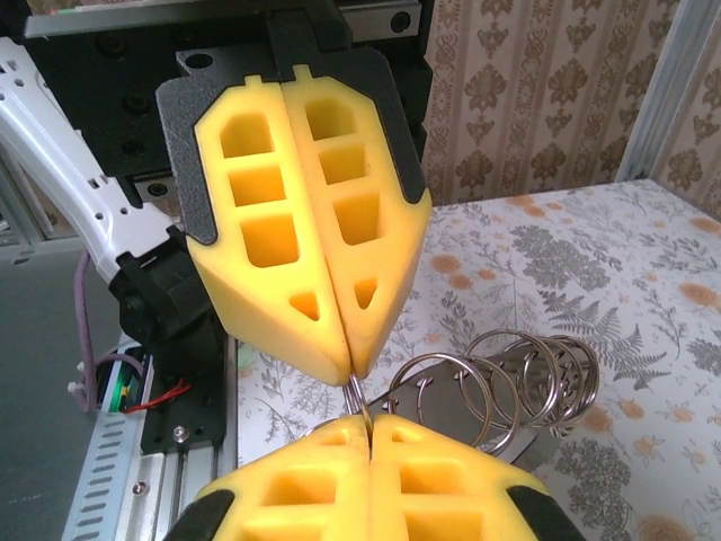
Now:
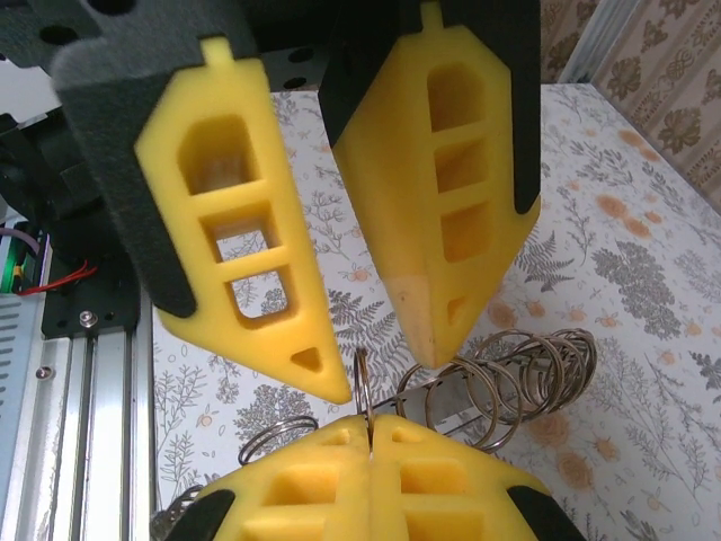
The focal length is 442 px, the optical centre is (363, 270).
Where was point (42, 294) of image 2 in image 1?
[143, 412]
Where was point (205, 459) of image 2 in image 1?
out of view
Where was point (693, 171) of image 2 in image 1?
out of view
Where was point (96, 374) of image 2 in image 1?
[185, 490]
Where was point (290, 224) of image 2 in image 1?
moved
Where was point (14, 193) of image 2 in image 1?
[134, 320]
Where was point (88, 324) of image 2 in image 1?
[180, 439]
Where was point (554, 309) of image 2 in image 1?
[654, 409]
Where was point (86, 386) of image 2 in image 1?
[175, 502]
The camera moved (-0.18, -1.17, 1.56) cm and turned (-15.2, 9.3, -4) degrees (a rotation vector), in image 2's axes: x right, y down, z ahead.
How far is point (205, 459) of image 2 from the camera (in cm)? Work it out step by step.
In image 1: out of view, so can't triangulate
Depth by eye ≈ 32.2 cm
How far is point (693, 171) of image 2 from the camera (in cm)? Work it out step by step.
In image 1: out of view, so can't triangulate
Depth by eye ≈ 65.4 cm
